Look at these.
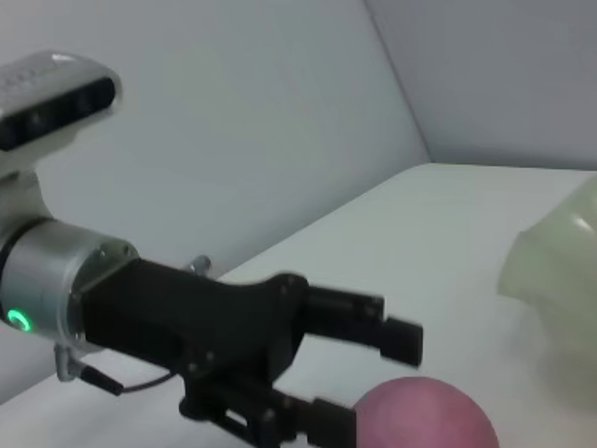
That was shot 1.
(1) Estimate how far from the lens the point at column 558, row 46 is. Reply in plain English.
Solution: About 70.3 centimeters.
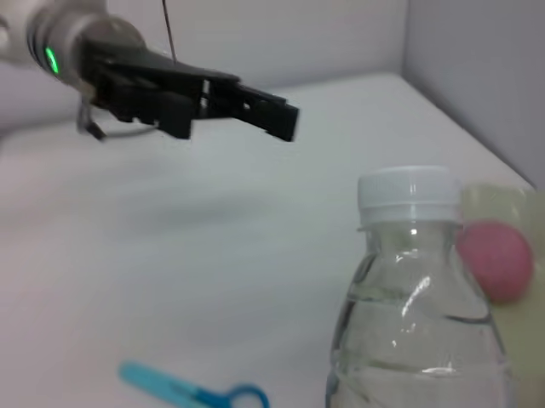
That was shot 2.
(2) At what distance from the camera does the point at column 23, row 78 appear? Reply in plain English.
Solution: Estimated at 71.2 centimeters.
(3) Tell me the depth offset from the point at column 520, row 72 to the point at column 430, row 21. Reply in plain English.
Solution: The gap is 18.1 centimeters.
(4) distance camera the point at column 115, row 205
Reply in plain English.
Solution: The point at column 115, row 205 sits about 58.7 centimeters away.
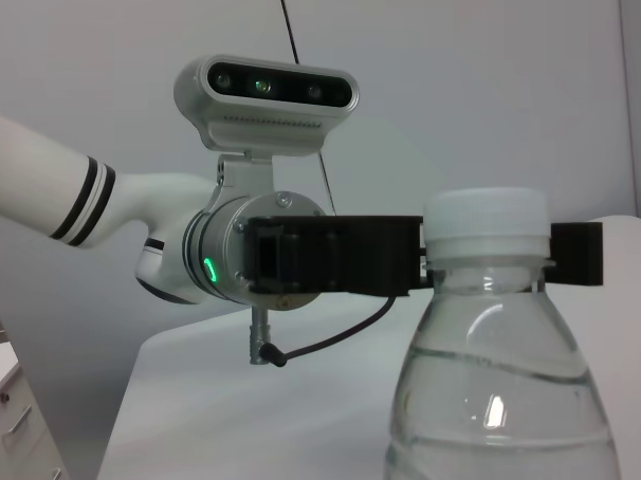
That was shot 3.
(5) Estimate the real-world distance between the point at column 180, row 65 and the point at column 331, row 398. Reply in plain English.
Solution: About 38.6 centimeters apart.
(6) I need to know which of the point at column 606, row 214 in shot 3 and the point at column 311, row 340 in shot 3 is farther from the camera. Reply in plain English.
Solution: My answer is the point at column 606, row 214 in shot 3.
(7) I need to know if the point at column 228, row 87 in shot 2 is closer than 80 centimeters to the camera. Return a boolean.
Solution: True
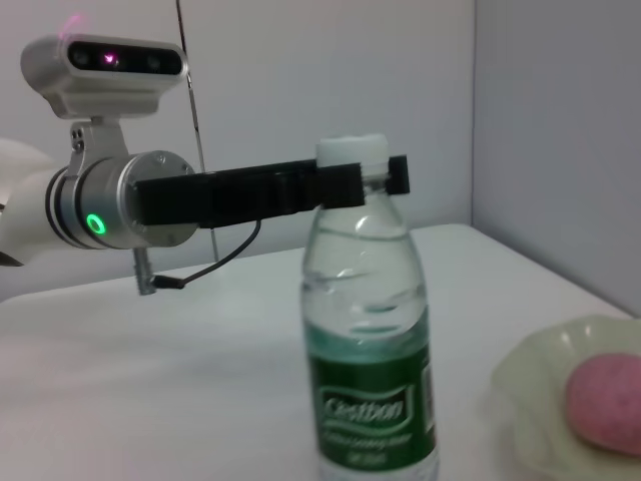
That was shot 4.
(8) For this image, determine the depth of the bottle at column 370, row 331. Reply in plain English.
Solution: 27.6 centimeters, roughly.
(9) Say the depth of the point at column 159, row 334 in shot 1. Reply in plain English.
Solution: I'd estimate 41.5 centimeters.
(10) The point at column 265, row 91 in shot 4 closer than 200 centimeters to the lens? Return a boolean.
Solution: True
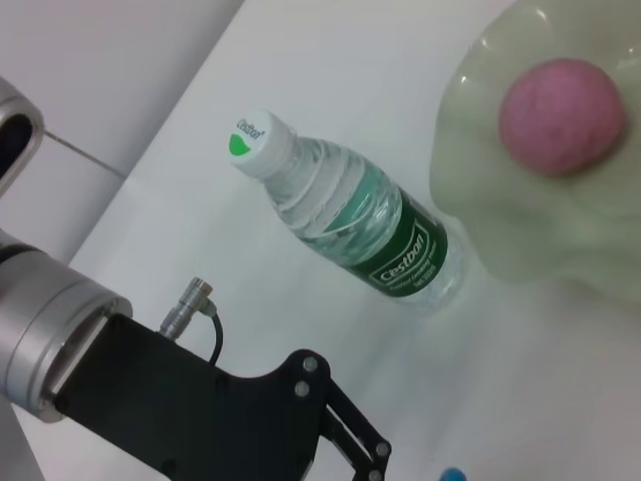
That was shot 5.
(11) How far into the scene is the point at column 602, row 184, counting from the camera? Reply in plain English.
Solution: Roughly 40.5 centimeters from the viewpoint.
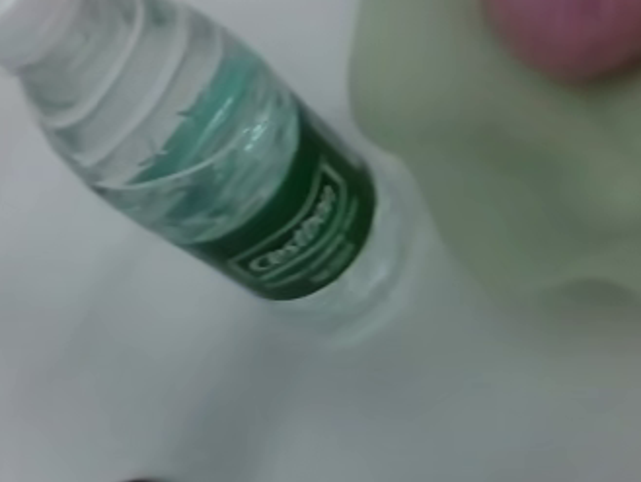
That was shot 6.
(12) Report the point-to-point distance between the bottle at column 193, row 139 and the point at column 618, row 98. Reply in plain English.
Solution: They're about 14.7 centimeters apart.
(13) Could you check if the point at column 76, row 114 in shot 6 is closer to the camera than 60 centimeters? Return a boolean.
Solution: True
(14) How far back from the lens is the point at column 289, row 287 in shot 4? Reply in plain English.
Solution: That's 67.7 centimeters.
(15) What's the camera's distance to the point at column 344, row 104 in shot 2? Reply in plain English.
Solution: About 76.6 centimeters.
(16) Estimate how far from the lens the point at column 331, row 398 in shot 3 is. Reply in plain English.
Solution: Close to 54.0 centimeters.
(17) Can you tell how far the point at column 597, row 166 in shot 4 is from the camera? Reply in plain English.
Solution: Roughly 59.3 centimeters from the viewpoint.
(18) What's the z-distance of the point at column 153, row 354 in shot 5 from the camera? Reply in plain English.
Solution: It's 27.7 centimeters away.
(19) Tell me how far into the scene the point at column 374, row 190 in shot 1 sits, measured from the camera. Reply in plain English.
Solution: Estimated at 93.0 centimeters.
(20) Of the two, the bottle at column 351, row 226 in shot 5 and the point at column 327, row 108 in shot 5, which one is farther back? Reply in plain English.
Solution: The point at column 327, row 108 in shot 5 is farther.
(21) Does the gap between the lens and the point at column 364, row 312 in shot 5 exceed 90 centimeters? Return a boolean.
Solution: False
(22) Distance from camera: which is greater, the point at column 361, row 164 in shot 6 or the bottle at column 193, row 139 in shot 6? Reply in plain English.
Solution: Farther: the point at column 361, row 164 in shot 6
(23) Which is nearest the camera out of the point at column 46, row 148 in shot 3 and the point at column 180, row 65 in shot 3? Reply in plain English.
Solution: The point at column 46, row 148 in shot 3, I think.
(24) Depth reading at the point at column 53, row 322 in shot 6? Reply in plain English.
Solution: 47.0 centimeters or so.
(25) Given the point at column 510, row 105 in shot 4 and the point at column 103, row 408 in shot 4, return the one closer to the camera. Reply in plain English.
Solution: The point at column 103, row 408 in shot 4 is in front.
